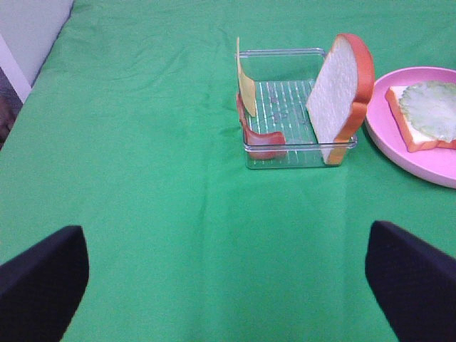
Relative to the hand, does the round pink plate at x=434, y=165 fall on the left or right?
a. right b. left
a.
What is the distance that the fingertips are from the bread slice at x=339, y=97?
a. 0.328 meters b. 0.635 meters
a.
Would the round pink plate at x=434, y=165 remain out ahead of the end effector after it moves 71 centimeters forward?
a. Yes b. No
b.
